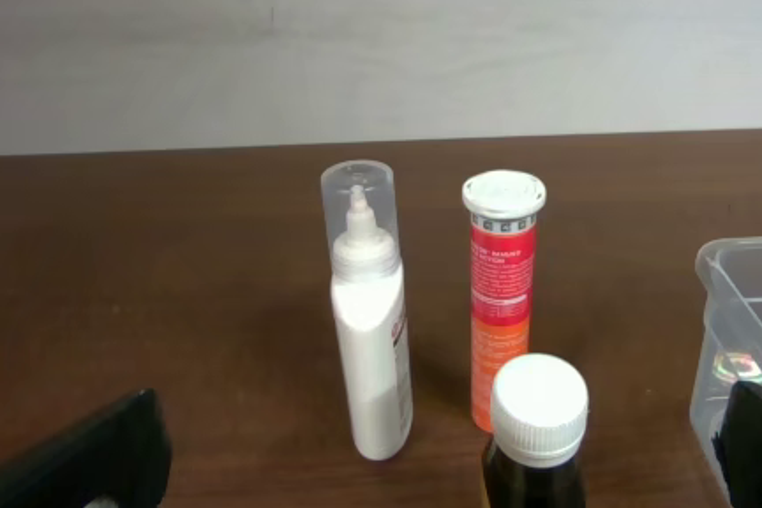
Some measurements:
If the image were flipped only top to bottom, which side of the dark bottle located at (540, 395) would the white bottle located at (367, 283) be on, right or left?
left
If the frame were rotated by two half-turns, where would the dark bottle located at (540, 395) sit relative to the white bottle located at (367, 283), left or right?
right
